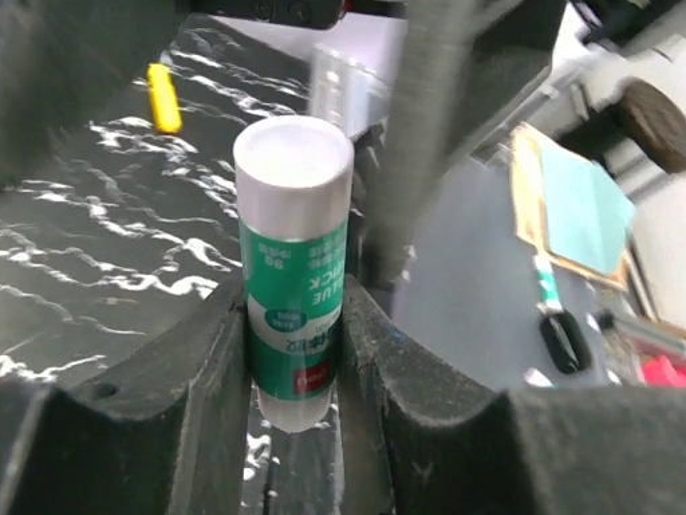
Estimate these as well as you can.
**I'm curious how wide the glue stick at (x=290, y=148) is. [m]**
Around 0.018 metres, I'd say.

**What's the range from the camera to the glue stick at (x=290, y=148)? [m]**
Estimated at 0.091 metres.

